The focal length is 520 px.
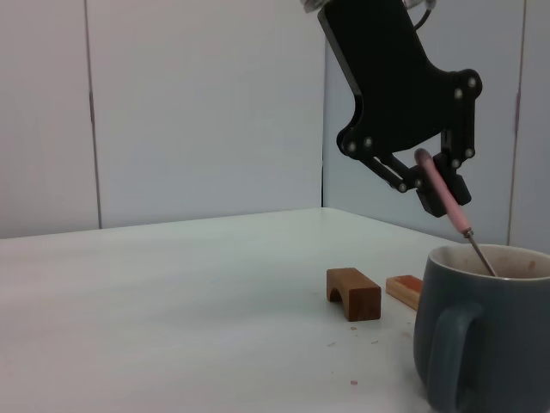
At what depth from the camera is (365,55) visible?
0.979 feet

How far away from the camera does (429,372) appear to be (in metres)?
0.29

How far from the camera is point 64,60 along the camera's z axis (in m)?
0.75

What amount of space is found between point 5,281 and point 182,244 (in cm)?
22.7

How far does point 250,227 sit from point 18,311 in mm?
407

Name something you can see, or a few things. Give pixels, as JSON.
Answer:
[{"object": "pink spoon", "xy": [447, 200]}]

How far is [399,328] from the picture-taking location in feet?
1.44

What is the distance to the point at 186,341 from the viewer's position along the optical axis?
0.41 meters

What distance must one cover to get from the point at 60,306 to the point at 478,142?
1.754 ft

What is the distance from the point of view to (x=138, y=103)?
0.81 m

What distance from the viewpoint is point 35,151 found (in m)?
0.76

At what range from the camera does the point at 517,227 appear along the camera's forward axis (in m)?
0.65

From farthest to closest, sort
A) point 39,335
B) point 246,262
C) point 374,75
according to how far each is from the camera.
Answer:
point 246,262, point 39,335, point 374,75

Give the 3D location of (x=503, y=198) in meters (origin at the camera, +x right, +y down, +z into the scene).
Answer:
(0.282, -0.012, 0.667)

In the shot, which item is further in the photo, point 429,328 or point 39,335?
point 39,335

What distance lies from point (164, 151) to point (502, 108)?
50.2cm

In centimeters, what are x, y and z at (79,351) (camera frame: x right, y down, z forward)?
(-15.2, 10.9, 39.7)

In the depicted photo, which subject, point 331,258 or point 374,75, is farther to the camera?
point 331,258
